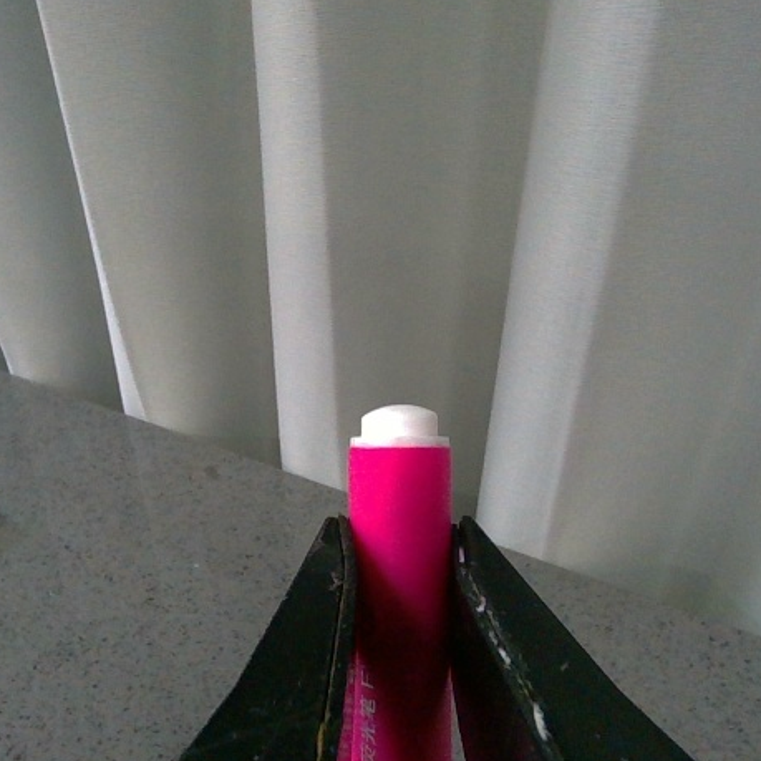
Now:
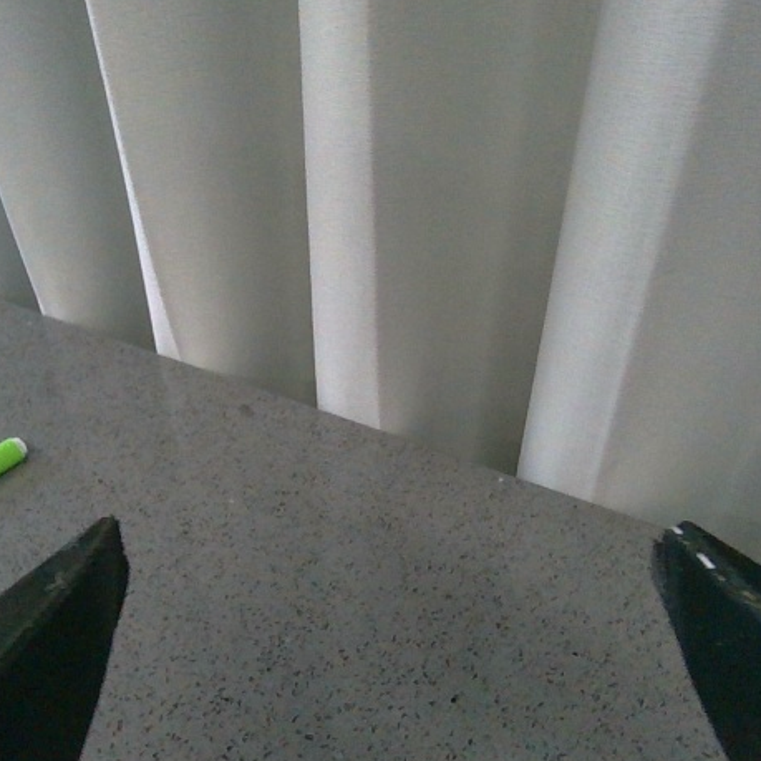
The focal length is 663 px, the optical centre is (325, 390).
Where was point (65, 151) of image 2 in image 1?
[34, 221]
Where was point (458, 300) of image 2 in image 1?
[414, 366]
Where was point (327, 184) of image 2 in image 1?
[286, 262]
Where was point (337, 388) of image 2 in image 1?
[299, 450]
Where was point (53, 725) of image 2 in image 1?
on the gripper
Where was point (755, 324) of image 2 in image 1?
[685, 393]
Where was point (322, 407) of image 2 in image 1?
[286, 467]
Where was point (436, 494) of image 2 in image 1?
hidden
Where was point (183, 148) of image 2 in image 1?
[148, 223]
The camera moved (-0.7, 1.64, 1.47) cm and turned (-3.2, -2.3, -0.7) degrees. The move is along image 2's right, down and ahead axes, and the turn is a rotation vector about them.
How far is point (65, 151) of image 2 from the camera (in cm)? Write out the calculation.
In image 1: (34, 221)
Lens distortion: small
Without the rotation = (34, 221) rotated by (3.2, 2.3, 0.7) degrees = (63, 181)
Parallax in y = 181 - 151 = 30 px
Pixels from centre = 181 - 390 = -209 px
Depth = (focal length * move down - pixels from centre * move ahead) / parallax = (663 * 1.64 - (-209) * 1.47) / 30 = (1087.32 - (-307.23)) / 30 = 1394.55 / 30 = 46.5 cm
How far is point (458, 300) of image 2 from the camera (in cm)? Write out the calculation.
In image 1: (414, 366)
Lens distortion: small
Without the rotation = (414, 366) rotated by (3.2, 2.3, 0.7) degrees = (442, 330)
Parallax in y = 330 - 300 = 30 px
Pixels from centre = 330 - 390 = -60 px
Depth = (focal length * move down - pixels from centre * move ahead) / parallax = (663 * 1.64 - (-60) * 1.47) / 30 = (1087.32 - (-88.2)) / 30 = 1175.52 / 30 = 39.2 cm
